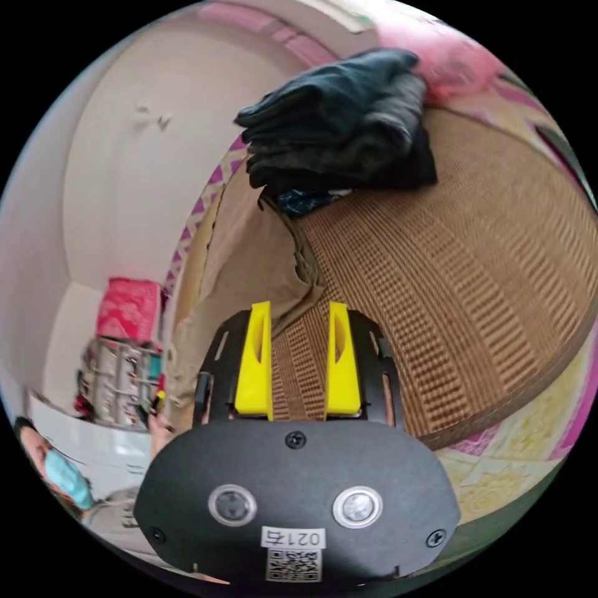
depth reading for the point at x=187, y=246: 2.10 meters
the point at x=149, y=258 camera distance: 2.06 meters
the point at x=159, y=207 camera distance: 1.55 meters
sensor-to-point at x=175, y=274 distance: 2.43 meters
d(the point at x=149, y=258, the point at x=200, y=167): 1.62 meters
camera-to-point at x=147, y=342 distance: 2.17 meters
